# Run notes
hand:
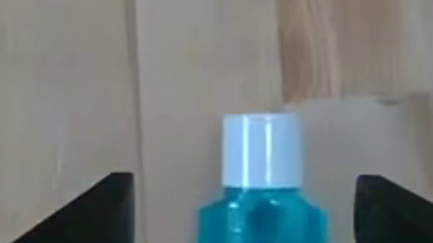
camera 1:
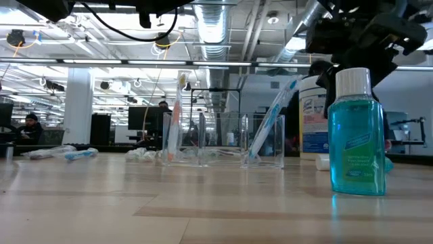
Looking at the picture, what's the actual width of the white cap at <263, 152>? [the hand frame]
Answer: 2.1 centimeters.
